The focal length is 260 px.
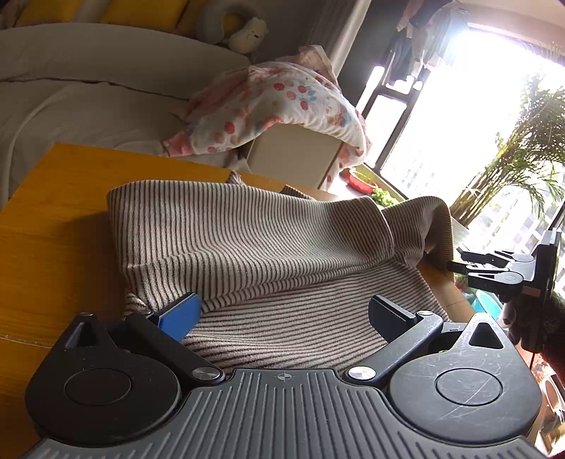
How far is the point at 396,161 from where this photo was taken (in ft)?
8.745

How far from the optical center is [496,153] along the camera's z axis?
4.569 feet

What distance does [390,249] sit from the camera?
11.35 inches

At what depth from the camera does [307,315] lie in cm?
18.8

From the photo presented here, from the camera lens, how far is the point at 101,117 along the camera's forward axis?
51.4 centimetres

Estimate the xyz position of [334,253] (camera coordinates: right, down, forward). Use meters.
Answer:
(0.049, 0.018, 0.250)

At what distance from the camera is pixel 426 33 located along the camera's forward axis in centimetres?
138.9

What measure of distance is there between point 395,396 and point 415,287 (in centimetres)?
25.7

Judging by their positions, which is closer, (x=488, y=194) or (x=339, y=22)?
(x=339, y=22)

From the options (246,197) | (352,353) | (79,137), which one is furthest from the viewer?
(79,137)

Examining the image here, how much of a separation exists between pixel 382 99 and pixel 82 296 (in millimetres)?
3468

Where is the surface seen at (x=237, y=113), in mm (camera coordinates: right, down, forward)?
(-100, -260, 520)

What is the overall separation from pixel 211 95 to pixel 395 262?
601 mm

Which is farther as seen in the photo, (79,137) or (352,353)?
(79,137)

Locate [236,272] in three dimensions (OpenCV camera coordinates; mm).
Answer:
(-30, 24, 165)

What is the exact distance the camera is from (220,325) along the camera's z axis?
0.152m

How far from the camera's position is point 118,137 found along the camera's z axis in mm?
492

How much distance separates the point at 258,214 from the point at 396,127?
2961 mm

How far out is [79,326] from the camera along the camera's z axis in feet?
0.238

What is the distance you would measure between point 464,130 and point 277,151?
2193 mm

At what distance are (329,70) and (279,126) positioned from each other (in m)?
0.297

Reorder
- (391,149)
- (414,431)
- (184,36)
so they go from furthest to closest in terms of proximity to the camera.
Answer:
1. (391,149)
2. (184,36)
3. (414,431)
